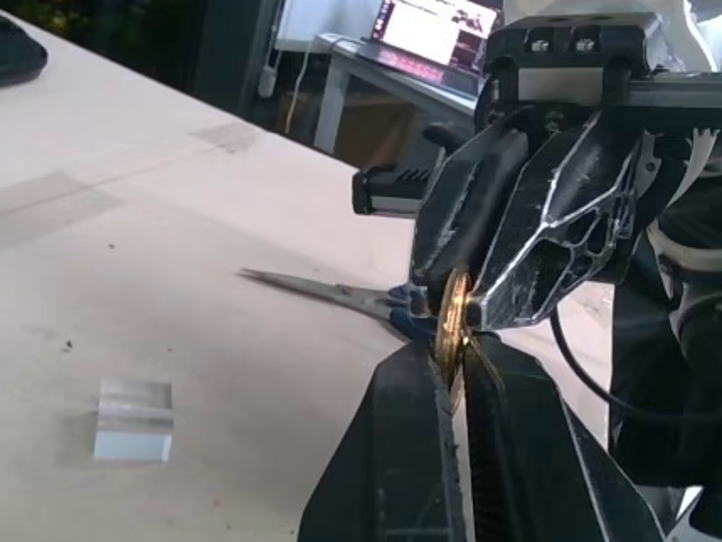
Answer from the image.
From the camera, how far is the gold coin near column 448, row 322? Answer: ~9.5 cm
distance from camera to the spot at column 123, row 90? Answer: ~65.9 cm
How far away does the spot at column 130, row 440 sit from the point where this was shot? Answer: ~25.9 cm
How far from the camera would you say the spot at column 583, row 347 is? Answer: ~46.9 cm
Depth estimate for the spot at column 647, row 182, please. Answer: ~17.0 cm
Does the spot at column 655, row 14 lie beyond 30 cm of the camera? Reply YES or NO. Answer: NO
please estimate depth for the spot at column 2, row 382 Answer: ~27.7 cm
Where along the depth axis is the spot at column 15, row 441, counting from the camera? Answer: ~25.1 cm
